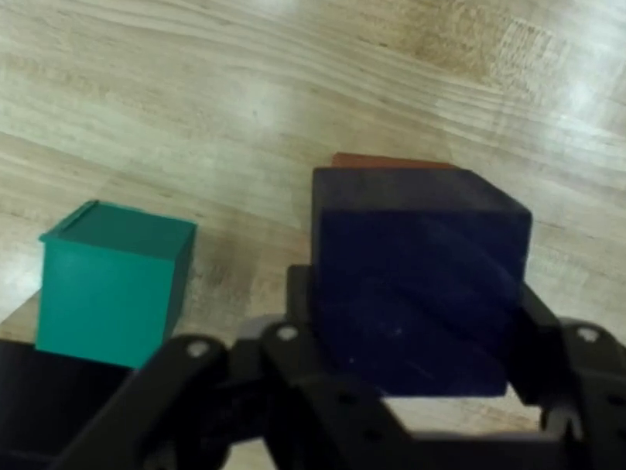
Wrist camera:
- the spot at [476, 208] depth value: 13 centimeters
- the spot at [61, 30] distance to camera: 21 centimeters
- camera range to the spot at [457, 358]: 14 centimeters
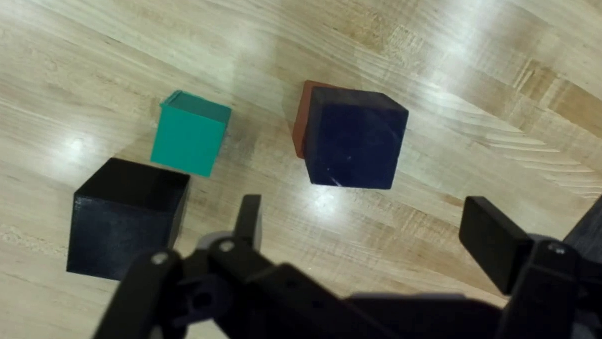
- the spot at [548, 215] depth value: 36 centimeters
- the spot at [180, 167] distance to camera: 26 centimeters
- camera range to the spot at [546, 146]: 33 centimeters
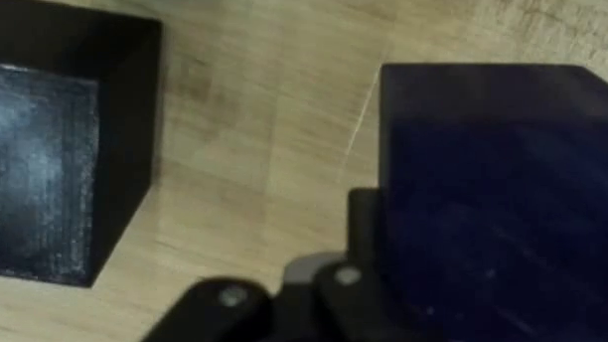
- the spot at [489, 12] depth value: 24 centimeters
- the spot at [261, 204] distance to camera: 28 centimeters
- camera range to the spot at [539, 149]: 13 centimeters
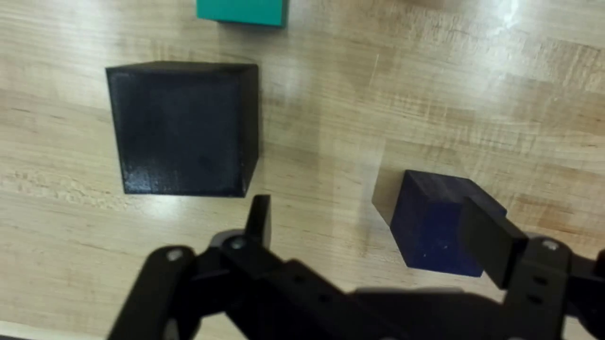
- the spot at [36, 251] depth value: 28 centimeters
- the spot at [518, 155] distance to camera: 25 centimeters
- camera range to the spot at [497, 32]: 22 centimeters
